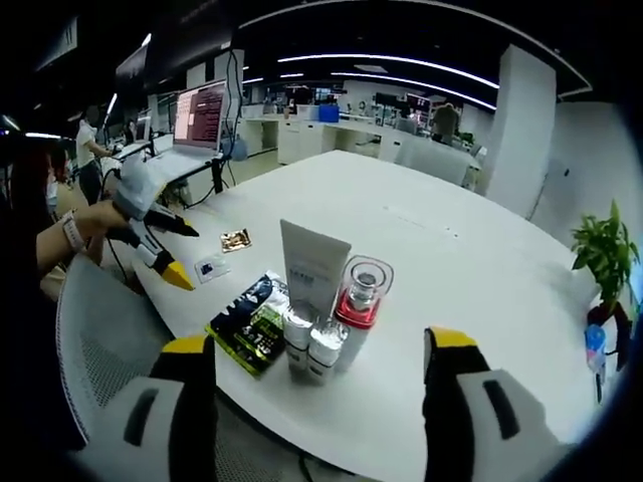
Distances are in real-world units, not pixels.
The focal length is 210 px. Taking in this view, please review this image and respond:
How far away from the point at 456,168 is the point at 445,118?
2.869 metres

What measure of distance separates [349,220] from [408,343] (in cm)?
33.7

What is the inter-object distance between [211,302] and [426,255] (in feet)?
1.450

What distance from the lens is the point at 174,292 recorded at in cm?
30.5

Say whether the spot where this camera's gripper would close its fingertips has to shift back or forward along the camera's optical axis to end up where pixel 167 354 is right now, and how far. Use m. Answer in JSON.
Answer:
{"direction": "back", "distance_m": 0.058}

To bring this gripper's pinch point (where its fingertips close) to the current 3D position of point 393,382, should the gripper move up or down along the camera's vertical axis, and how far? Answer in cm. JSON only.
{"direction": "down", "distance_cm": 13.1}

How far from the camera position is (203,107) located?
49.2 cm

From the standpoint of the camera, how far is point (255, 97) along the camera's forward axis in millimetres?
4690

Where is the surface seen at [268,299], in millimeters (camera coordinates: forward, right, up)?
(318, -80, -95)

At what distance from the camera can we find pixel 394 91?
14.162ft

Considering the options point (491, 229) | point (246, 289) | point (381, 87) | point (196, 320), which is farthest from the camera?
point (381, 87)

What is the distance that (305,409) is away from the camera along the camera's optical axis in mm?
189

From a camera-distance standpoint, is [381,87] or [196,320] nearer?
[196,320]

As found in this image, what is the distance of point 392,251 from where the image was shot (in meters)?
0.439

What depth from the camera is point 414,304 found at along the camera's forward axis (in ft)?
1.065

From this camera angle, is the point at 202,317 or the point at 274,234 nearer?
the point at 202,317

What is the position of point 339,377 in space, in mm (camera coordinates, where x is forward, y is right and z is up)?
(227, 25, -174)

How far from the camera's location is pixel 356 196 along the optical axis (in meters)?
0.649

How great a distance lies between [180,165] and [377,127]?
2.931m

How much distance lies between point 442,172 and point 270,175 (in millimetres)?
892

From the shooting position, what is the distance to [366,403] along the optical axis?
196mm

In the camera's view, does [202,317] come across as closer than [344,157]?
Yes

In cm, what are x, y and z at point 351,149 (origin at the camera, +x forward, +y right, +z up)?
(314.9, 50.5, 145.8)

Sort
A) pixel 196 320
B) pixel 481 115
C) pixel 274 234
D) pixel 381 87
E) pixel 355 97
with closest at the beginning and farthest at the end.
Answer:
pixel 196 320 < pixel 274 234 < pixel 481 115 < pixel 381 87 < pixel 355 97

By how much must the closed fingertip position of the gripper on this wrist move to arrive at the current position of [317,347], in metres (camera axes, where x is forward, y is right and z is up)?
(0.034, -0.013, -0.036)

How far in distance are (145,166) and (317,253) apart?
0.832 feet

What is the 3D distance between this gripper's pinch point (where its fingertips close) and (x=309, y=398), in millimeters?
155
